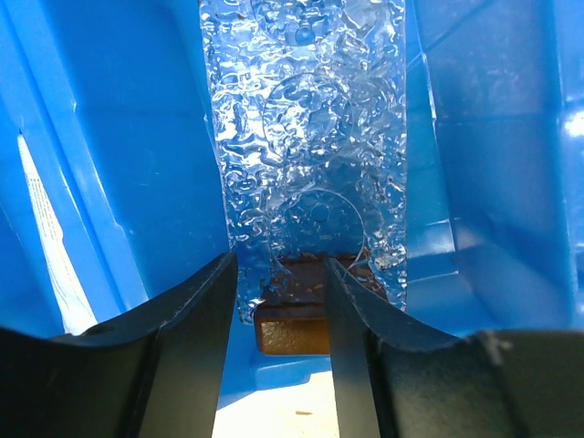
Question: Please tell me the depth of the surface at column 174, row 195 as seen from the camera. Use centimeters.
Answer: That's 15.5 cm.

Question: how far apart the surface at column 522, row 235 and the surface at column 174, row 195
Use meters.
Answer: I get 0.142 m.

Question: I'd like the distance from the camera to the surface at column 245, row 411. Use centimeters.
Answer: Maybe 26.6 cm.

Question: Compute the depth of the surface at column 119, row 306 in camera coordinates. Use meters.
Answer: It's about 0.122 m away.

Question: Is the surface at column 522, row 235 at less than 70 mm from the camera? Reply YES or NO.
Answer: NO

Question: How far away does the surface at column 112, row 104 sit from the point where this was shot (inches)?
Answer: I'd say 4.8 in.

